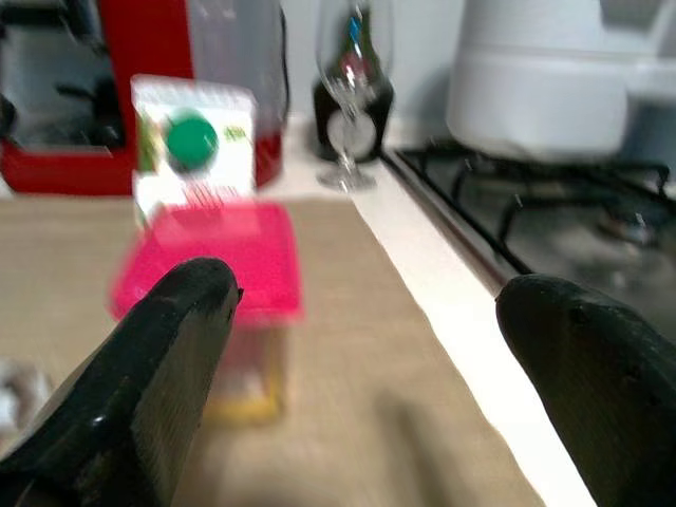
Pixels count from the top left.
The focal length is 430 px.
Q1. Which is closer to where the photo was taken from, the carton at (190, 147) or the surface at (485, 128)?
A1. carton at (190, 147)

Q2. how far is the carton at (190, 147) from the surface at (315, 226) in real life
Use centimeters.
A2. 13.9

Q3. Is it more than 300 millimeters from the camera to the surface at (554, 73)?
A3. Yep

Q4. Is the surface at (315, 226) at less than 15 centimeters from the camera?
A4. Nope

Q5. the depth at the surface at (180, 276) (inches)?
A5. 3.3

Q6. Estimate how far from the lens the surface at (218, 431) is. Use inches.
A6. 6.7

